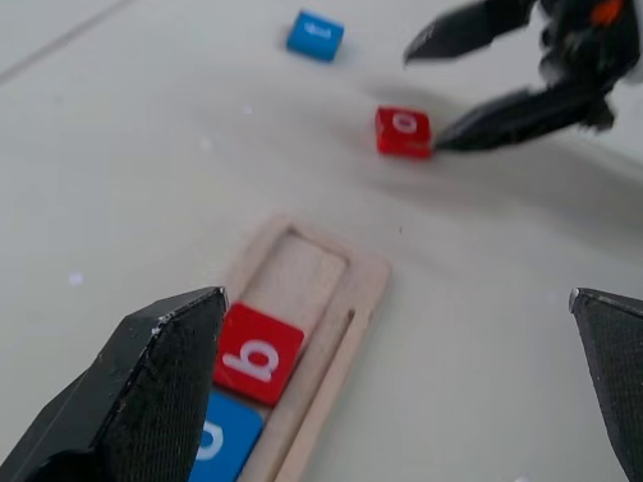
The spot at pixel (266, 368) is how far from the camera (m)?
It's about 0.181 meters away.
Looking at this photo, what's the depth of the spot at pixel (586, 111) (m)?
I'd estimate 0.243 meters.
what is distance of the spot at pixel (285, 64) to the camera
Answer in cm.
Close to 31.1 centimeters.
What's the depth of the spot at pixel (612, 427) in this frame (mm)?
I'd estimate 84 millimeters.
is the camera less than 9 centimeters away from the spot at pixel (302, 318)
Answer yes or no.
No.
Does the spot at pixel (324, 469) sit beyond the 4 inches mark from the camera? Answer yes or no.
Yes.
